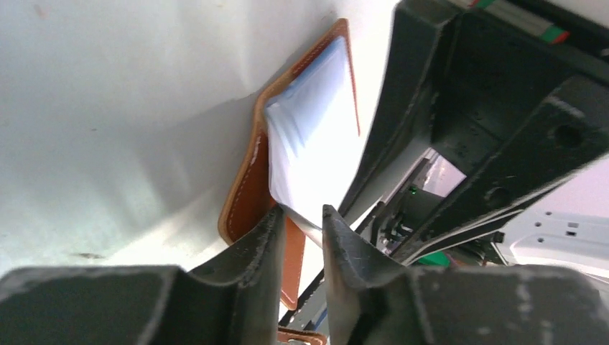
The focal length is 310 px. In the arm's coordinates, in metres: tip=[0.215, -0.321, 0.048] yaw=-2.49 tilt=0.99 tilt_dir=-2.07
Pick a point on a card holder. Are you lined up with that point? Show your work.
Card holder: at (252, 195)
Where the gripper would land if it went straight down: (269, 196)
Gap right in the picture ≈ -0.008 m
Gap up in the picture ≈ 0.003 m
Picture right, in the arm's axes = (cos(yaw), sin(yaw)) = (cos(-2.49), sin(-2.49)) = (-0.795, -0.606)
Picture up, in the arm's axes = (-sin(yaw), cos(yaw)) = (0.606, -0.795)
Move = gap right × picture right + gap up × picture up = -0.008 × (-0.795, -0.606) + 0.003 × (0.606, -0.795) = (0.008, 0.002) m
Target = tip + move = (0.215, -0.321) + (0.008, 0.002) = (0.223, -0.319) m
Length of the move = √(0.008² + 0.002²) = 0.008 m
Lined up (within 0.02 m)? 0.008 < 0.02, so yes
